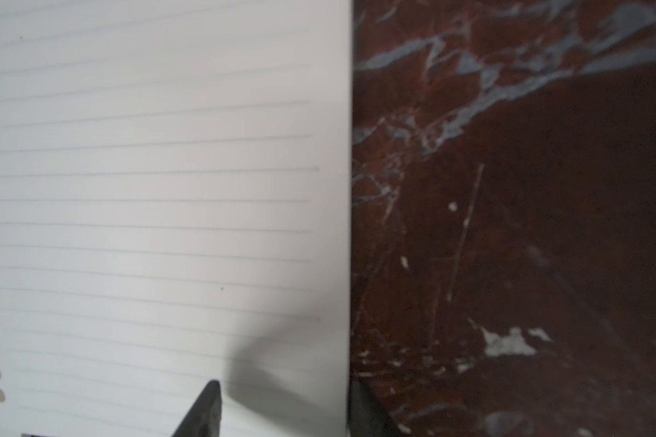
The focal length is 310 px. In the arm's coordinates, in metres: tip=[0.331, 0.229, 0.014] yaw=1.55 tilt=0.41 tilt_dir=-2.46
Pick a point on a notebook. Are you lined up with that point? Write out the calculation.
Notebook: pixel (104, 109)
Spot straight below the gripper: (290, 383)
Error right in the image ≈ -0.057 m
Error up in the image ≈ 0.082 m
Image right, in the arm's axes = (cos(yaw), sin(yaw)) = (cos(1.55), sin(1.55)) = (0.021, 1.000)
Image up, in the arm's axes = (-sin(yaw), cos(yaw)) = (-1.000, 0.021)
Move = error right · image right + error up · image up = -0.057 · (0.021, 1.000) + 0.082 · (-1.000, 0.021) = (-0.083, -0.055) m
New position = tip + move = (0.331, 0.229) + (-0.083, -0.055) = (0.248, 0.174) m
Length of the move = √((-0.083)² + (-0.055)²) = 0.100 m
Lined up (within 0.02 m)? 0.100 ≥ 0.02, so no
